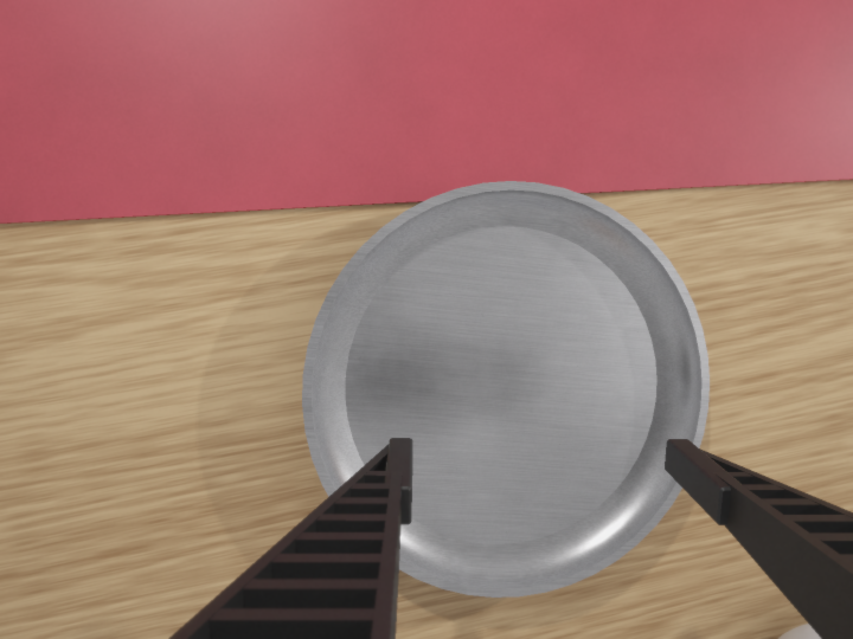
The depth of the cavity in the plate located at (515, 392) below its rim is 1.2 cm.
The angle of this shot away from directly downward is 8°.
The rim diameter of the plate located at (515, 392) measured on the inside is 14.4 cm.
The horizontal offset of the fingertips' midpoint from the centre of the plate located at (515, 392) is 1.2 cm.
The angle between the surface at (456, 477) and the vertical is 90°.
